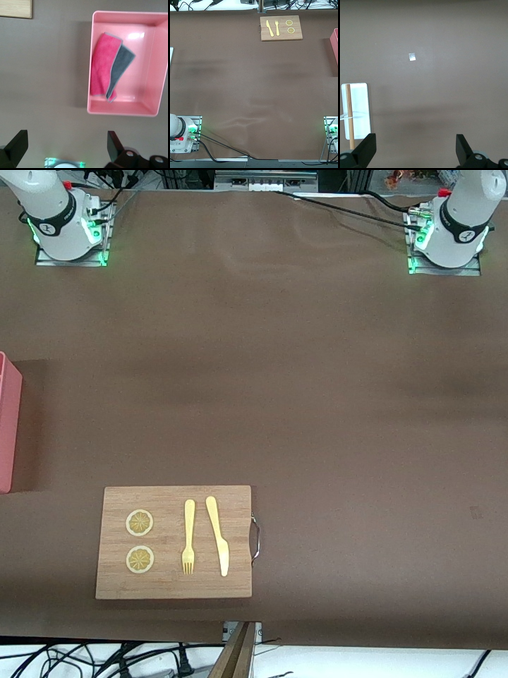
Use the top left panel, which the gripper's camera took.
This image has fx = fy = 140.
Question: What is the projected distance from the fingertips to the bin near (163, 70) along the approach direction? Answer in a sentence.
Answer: Along the tool axis, the bin near (163, 70) sits beyond the tool tip by 27.3 cm.

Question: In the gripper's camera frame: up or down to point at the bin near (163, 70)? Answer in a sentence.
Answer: Going by the hand-eye camera, the hand must shift toward the bin near (163, 70) up.

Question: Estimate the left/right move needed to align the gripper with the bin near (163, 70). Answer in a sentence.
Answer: The lateral offset of the bin near (163, 70) from the gripper fingertips is 28.5 cm right.

